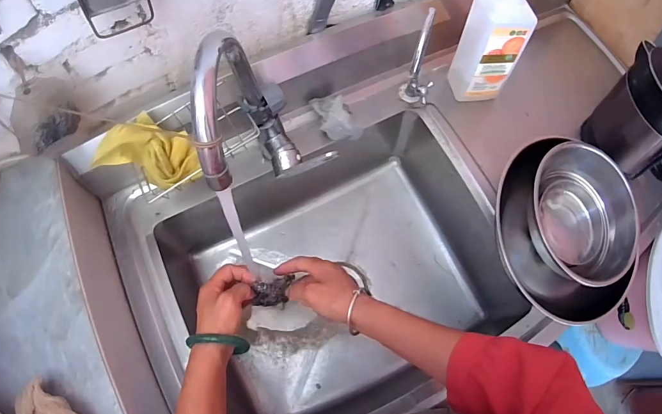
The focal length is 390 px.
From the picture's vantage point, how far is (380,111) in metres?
0.798

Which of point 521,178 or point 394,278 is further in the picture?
point 394,278

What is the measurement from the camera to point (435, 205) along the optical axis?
81.2 centimetres

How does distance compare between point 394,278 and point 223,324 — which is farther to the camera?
point 394,278

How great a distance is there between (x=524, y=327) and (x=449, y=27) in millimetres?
587

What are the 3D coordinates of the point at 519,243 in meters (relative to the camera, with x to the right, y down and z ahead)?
(0.322, 0.067, 0.613)

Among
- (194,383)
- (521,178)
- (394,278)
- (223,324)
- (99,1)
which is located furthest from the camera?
(394,278)

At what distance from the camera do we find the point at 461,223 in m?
0.750

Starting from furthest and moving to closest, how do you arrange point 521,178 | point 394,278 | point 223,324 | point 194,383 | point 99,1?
point 394,278, point 521,178, point 223,324, point 194,383, point 99,1

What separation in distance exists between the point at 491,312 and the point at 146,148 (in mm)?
711

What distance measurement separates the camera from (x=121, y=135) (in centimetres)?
46.0

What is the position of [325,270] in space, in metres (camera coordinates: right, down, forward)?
(-0.006, 0.078, 0.484)

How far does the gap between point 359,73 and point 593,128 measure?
502 mm

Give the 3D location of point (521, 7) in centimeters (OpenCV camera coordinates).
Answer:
(30.3, -29.2, 49.3)

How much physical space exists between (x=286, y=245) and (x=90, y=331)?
47.1 cm

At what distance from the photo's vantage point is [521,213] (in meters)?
0.612

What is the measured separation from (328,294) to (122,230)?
381 millimetres

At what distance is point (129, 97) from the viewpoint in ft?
1.715

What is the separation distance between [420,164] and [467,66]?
236 mm

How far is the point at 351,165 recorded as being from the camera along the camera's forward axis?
2.774ft

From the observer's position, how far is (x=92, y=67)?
1.434 feet

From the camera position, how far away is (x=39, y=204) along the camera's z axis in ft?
1.490

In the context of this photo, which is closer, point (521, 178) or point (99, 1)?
point (99, 1)
